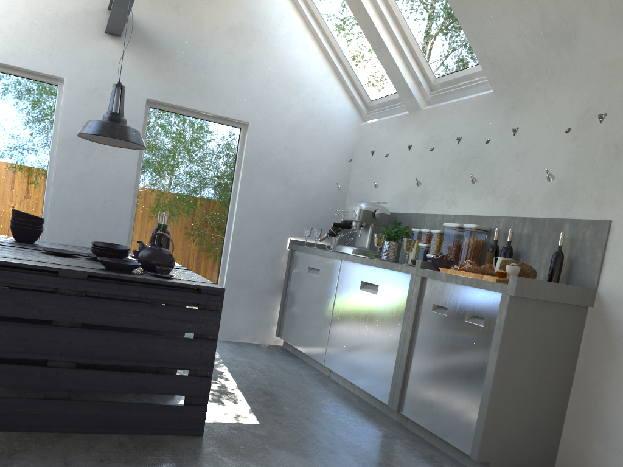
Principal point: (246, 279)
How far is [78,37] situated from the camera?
4.48 m

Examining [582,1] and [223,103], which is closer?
[582,1]

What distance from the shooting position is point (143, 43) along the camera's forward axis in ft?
15.3

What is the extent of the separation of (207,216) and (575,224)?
3085 mm

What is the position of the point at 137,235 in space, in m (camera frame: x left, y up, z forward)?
(1.00, 0.41, 4.93)

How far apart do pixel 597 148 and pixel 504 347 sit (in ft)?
4.20

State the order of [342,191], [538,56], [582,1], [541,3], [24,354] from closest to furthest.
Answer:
[24,354] < [582,1] < [541,3] < [538,56] < [342,191]

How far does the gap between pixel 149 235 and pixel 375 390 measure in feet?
8.13

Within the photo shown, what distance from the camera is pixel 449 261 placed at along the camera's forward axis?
3.30m

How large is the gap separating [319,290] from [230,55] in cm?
231

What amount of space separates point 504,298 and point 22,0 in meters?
4.21

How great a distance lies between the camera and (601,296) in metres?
2.86

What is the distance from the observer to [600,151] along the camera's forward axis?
2.96 m

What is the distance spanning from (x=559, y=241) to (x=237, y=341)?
3.07 meters

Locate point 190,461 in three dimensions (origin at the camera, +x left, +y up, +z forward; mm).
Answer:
(266, -855, 2485)

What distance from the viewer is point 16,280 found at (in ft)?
7.90

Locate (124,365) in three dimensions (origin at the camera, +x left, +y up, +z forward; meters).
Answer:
(0.61, -0.43, 2.65)

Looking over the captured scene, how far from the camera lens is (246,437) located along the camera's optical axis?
2888 mm

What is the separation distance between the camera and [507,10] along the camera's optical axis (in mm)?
3249

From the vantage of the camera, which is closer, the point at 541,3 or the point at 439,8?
the point at 541,3

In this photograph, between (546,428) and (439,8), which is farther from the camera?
(439,8)

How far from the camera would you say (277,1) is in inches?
197

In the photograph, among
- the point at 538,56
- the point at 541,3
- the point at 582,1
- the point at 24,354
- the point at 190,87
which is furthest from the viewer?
the point at 190,87
